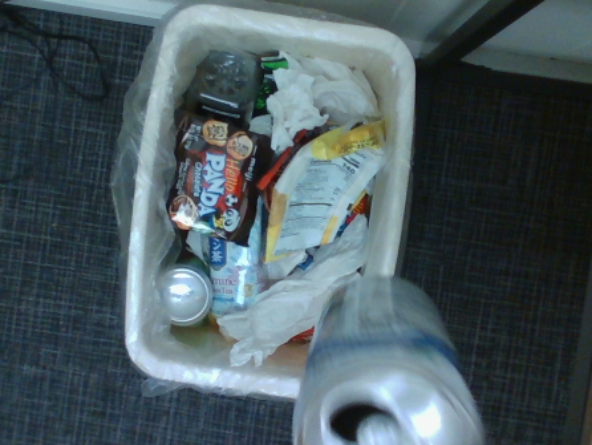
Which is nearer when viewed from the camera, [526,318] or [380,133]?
[380,133]

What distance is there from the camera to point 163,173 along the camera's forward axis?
979 millimetres

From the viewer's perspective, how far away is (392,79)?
96.5cm

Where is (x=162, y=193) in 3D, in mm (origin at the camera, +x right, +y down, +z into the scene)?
(-164, -36, 984)

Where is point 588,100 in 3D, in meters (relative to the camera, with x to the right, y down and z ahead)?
(0.469, -0.197, 1.316)

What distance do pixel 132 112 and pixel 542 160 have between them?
2.232ft

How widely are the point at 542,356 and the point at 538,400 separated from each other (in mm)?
72

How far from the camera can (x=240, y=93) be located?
101.2cm

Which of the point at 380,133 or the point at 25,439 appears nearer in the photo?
the point at 380,133

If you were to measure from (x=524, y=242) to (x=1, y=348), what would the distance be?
2.879 feet

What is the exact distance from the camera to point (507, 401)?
4.459 feet

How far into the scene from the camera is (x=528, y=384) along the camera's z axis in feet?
4.452

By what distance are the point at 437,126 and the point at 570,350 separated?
16.67 inches

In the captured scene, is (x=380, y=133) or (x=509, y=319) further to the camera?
(x=509, y=319)

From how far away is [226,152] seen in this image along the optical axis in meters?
0.999

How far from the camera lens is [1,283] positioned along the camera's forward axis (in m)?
1.324

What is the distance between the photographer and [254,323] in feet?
3.412

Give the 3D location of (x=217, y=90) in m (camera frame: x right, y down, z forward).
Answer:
(-0.100, -0.167, 1.013)

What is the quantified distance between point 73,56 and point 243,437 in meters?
0.688

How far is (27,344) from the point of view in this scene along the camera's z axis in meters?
1.334

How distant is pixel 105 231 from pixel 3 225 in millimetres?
168
